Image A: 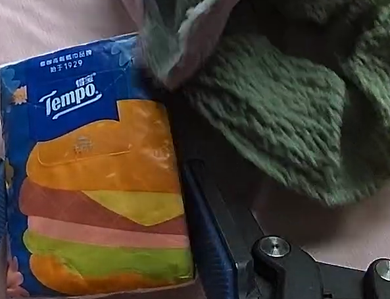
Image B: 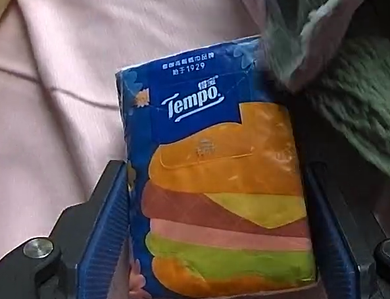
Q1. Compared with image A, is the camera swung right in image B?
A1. no

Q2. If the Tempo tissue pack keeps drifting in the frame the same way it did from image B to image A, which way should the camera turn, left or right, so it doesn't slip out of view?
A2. left

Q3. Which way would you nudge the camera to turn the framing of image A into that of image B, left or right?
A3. left

